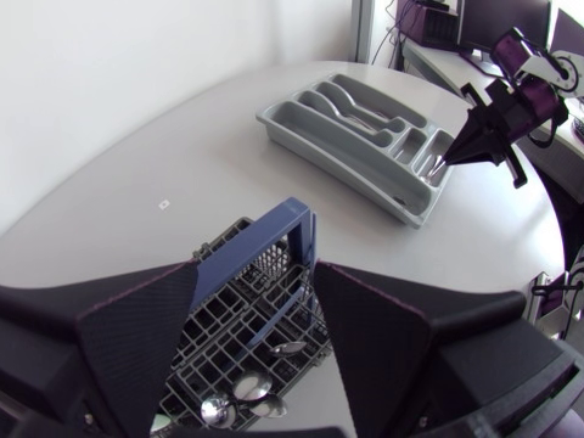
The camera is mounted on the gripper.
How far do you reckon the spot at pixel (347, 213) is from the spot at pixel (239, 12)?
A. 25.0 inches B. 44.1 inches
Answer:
A
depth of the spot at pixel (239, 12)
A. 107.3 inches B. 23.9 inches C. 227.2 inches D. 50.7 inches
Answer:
B
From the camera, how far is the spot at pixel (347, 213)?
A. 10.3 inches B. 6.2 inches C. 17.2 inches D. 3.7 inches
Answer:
C
